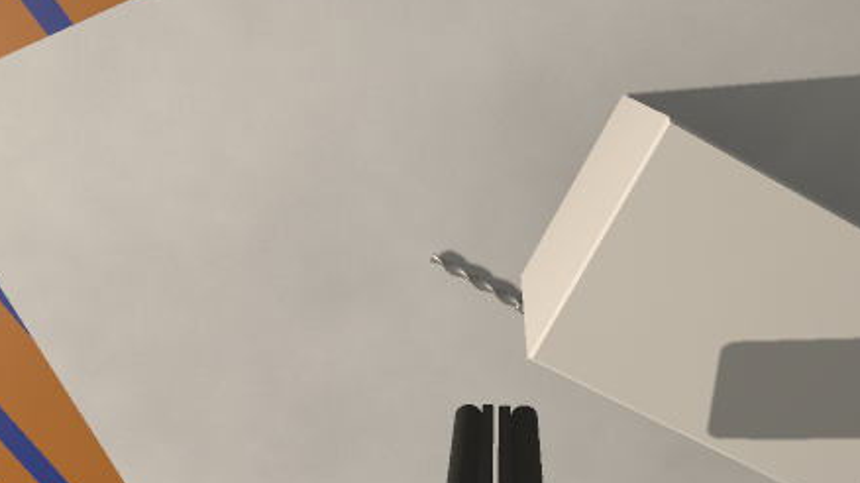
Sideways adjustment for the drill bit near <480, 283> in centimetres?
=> 0.5 cm left
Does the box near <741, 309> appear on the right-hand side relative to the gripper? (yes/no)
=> yes
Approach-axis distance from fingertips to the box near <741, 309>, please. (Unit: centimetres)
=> about 2.5 cm
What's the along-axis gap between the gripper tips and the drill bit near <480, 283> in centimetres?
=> about 8.2 cm
